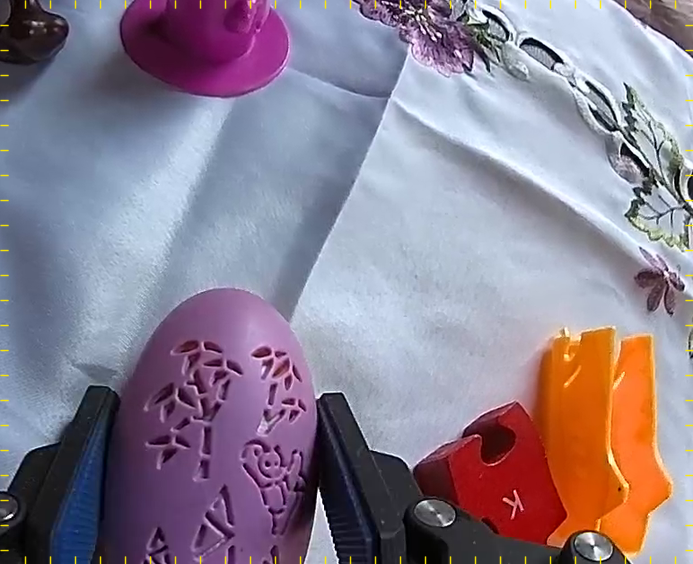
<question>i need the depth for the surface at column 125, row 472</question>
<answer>Approximately 9.2 cm.</answer>
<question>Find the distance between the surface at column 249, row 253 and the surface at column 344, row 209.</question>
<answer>Approximately 3.2 cm.</answer>
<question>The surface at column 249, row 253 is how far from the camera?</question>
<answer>Approximately 14.1 cm.</answer>
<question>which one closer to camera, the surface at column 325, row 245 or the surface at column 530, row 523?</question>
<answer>The surface at column 530, row 523.</answer>
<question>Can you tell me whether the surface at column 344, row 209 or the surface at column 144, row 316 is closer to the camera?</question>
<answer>The surface at column 144, row 316.</answer>
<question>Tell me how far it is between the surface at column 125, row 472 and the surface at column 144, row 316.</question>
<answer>Approximately 4.3 cm.</answer>
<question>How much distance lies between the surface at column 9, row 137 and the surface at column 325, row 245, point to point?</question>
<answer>Approximately 9.3 cm.</answer>
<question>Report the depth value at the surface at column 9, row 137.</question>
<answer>Approximately 12.7 cm.</answer>
